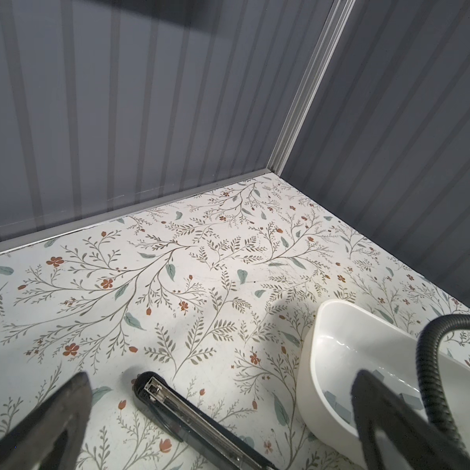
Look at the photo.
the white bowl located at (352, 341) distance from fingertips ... 14.1 inches
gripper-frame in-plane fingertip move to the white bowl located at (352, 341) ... 7.6 inches to the right; 8.4 inches down
